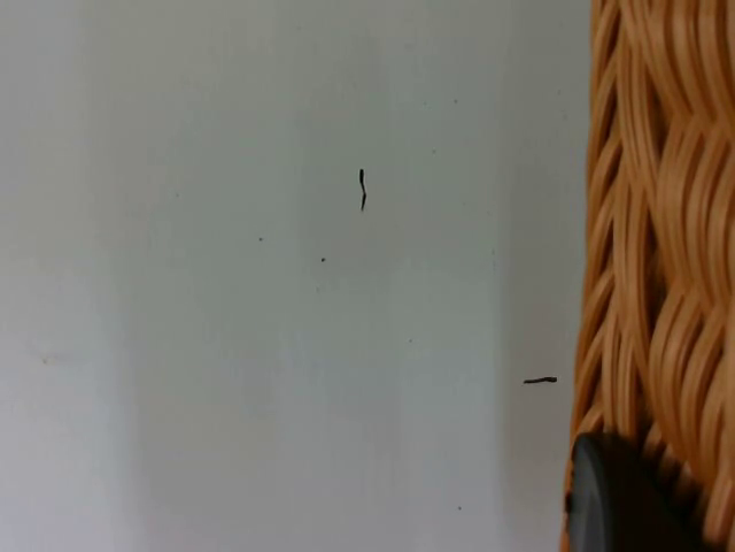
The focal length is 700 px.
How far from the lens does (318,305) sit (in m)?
0.235

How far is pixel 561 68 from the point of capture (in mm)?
249

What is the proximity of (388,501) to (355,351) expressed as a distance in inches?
2.22

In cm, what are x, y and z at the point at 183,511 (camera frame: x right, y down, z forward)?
(-6.1, 7.2, 22.9)

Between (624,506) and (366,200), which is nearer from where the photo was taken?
(624,506)

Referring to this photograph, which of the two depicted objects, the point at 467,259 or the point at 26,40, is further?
the point at 467,259

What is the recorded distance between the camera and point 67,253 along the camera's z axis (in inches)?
8.27

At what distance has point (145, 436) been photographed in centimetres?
22.3

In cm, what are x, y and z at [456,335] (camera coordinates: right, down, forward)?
(3.0, 1.7, 25.1)

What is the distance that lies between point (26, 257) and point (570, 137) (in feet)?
0.602

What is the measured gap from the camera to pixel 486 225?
9.77 inches

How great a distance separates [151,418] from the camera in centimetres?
22.3

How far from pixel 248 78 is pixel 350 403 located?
0.111 meters

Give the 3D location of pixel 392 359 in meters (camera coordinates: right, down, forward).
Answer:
(0.007, 0.025, 0.245)

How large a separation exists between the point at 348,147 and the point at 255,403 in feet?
0.294

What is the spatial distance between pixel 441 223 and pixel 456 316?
0.110ft

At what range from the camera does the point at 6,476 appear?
0.695 ft

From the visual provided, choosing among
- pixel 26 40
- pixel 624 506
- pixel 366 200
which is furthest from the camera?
pixel 366 200

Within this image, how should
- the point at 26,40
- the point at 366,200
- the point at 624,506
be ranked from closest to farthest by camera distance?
the point at 624,506 → the point at 26,40 → the point at 366,200

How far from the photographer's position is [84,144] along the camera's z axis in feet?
0.683

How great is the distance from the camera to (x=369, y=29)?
0.229m

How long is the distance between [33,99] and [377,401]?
142 millimetres

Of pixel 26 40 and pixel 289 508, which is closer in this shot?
pixel 26 40
